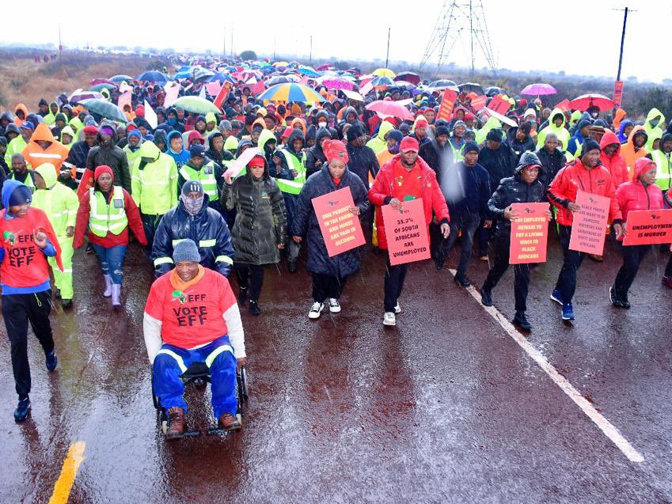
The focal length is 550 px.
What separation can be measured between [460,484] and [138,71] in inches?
2744

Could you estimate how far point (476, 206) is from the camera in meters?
7.73

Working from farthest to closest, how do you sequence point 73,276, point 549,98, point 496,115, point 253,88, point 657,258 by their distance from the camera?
point 549,98
point 253,88
point 496,115
point 657,258
point 73,276

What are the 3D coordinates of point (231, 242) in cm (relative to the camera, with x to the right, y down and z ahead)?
(-115, -10, 606)

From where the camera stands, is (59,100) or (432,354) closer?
(432,354)

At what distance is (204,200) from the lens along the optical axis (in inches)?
218

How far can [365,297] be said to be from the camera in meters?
7.64

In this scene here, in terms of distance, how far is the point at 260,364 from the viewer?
5778mm

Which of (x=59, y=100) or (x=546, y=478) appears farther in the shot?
(x=59, y=100)

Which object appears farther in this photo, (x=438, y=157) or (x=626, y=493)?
(x=438, y=157)

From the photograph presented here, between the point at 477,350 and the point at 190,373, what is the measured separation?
10.6 ft

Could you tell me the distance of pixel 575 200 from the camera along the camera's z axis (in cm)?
664

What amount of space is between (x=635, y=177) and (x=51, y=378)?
284 inches

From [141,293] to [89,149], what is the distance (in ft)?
9.10

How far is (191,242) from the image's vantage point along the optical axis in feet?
14.5

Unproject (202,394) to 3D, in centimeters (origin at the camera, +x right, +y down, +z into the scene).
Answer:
(-126, 134, 519)

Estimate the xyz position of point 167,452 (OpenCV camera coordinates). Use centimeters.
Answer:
(-133, 158, 433)

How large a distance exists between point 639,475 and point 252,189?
4.77 m

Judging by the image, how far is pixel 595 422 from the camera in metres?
4.88

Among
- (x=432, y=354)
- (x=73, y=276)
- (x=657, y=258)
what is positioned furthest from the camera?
(x=657, y=258)

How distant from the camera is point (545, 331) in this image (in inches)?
262

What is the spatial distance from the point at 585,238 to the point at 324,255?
123 inches

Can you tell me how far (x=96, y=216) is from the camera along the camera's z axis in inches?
266
